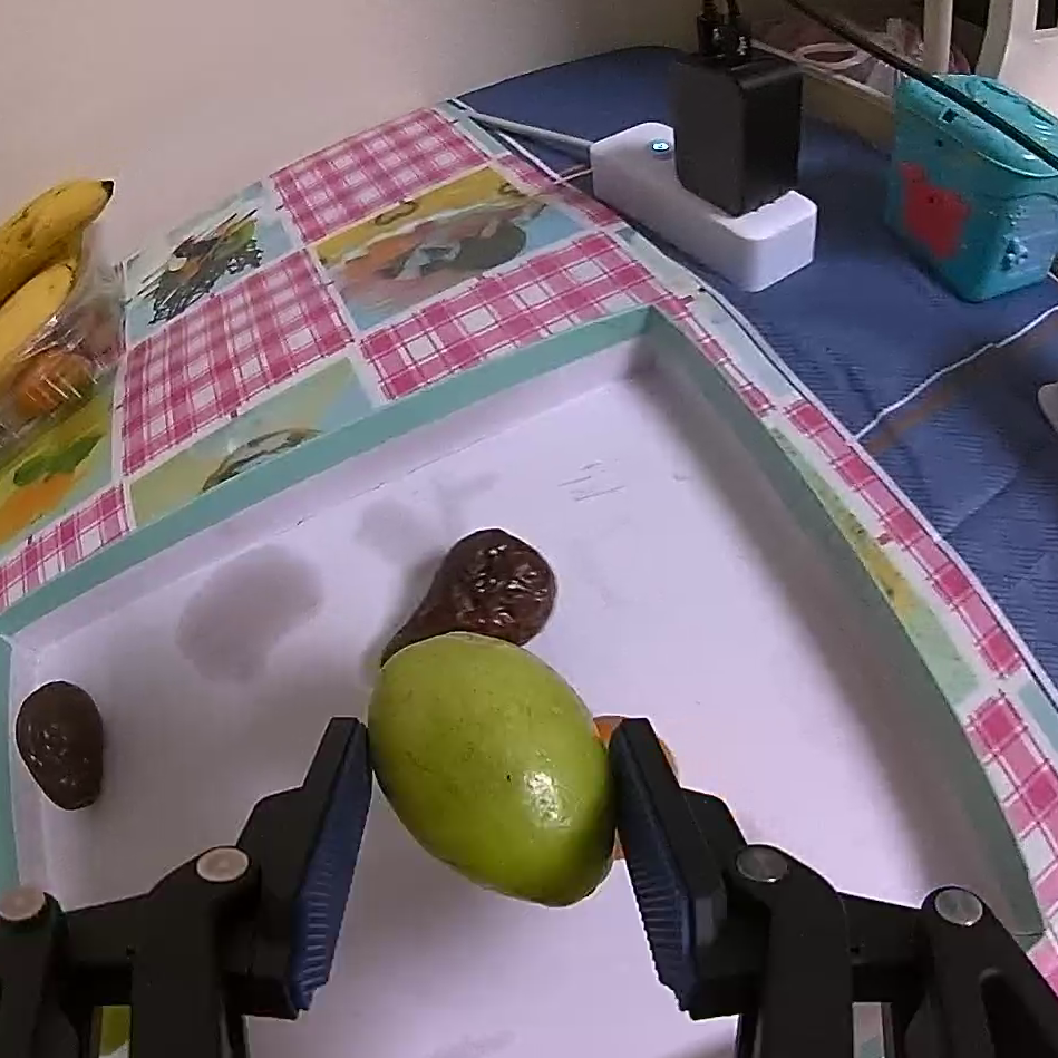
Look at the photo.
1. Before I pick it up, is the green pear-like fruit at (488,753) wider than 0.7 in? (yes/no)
Yes.
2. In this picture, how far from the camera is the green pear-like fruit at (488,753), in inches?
3.8 in.
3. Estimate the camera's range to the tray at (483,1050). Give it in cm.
14.8 cm.
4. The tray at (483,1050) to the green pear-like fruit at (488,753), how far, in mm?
114 mm.
